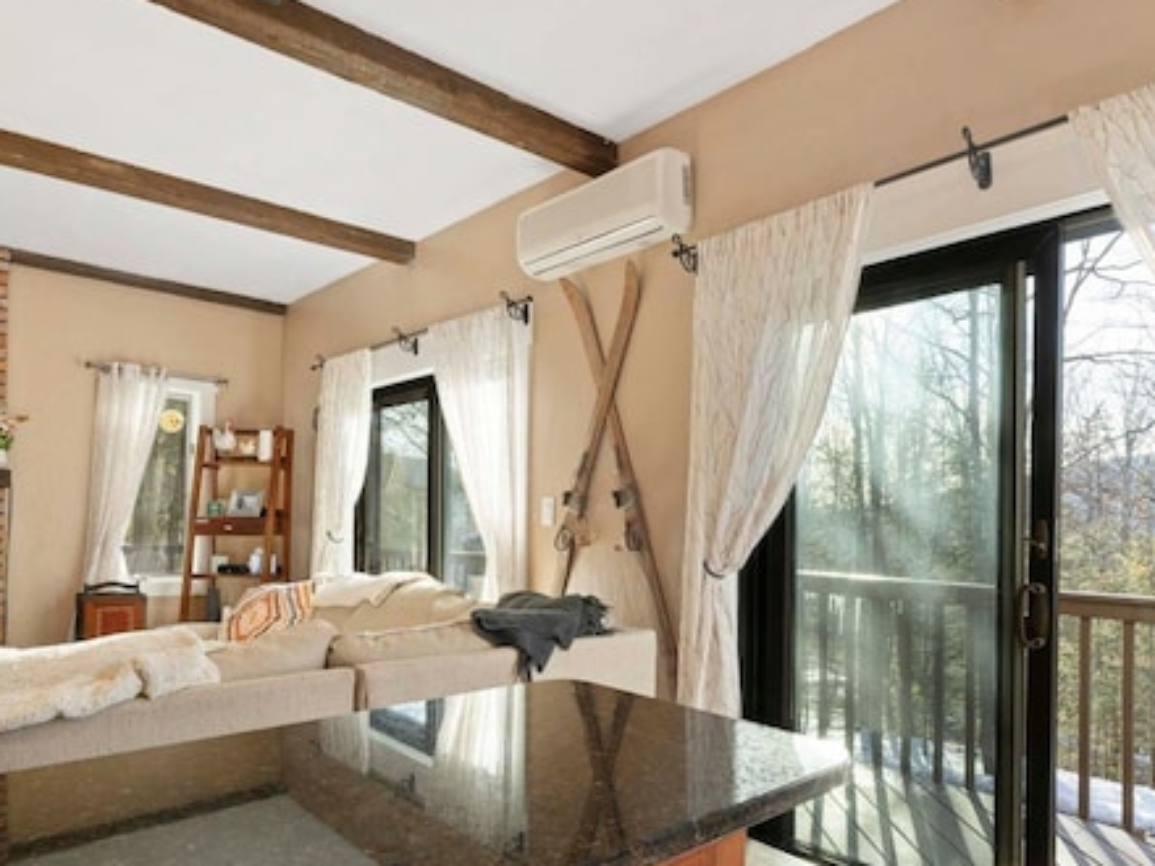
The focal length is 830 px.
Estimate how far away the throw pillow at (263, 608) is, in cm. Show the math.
Endpoints: (221, 625), (314, 594)
Physical span ≈ 37.8 cm
Apparent span = √((314 − 221)² + (625 − 594)²) = 98 px
Depth = focal length × physical span ÷ apparent span = 830 × 37.8 ÷ 98 = 320.1 cm
